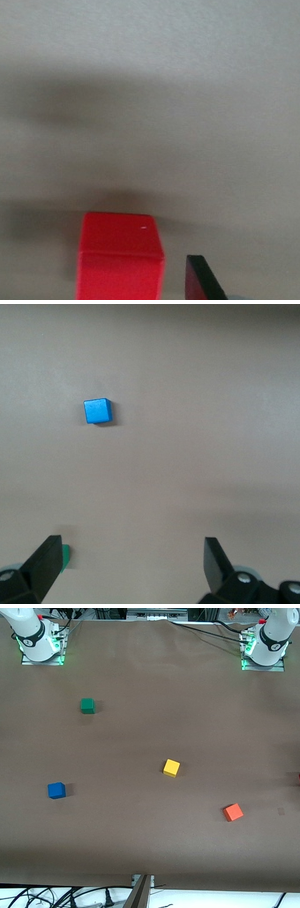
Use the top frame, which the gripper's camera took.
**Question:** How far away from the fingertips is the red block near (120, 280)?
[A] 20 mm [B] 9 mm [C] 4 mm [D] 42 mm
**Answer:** [D] 42 mm

